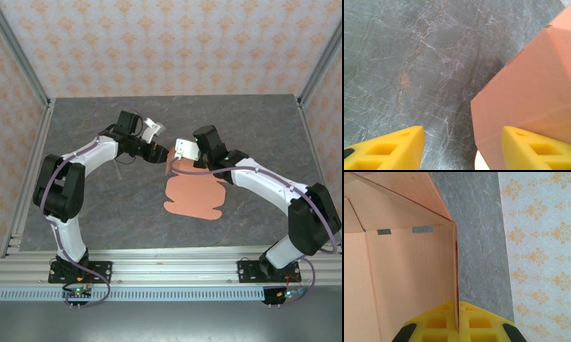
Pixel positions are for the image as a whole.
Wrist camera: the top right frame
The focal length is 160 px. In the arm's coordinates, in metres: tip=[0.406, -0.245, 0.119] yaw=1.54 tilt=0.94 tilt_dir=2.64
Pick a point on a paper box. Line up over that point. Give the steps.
Paper box: at (533, 91)
Spot straight below the gripper: (415, 133)
Offset right in the image ≈ 0.025 m
Offset up in the image ≈ 0.021 m
Image right, in the arm's axes = (cos(yaw), sin(yaw)) = (cos(1.54), sin(1.54)) = (0.031, 1.000)
Image up, in the arm's axes = (-sin(yaw), cos(yaw)) = (-1.000, 0.031)
Move = offset right · image right + offset up · image up = 0.025 · (0.031, 1.000) + 0.021 · (-1.000, 0.031) = (-0.020, 0.026) m
Target = tip + move = (0.406, -0.245) + (-0.020, 0.026) = (0.386, -0.219) m
Length of the move = √((-0.020)² + 0.026²) = 0.033 m
Lined up before moving (within 0.02 m)? 0.033 ≥ 0.02, so no
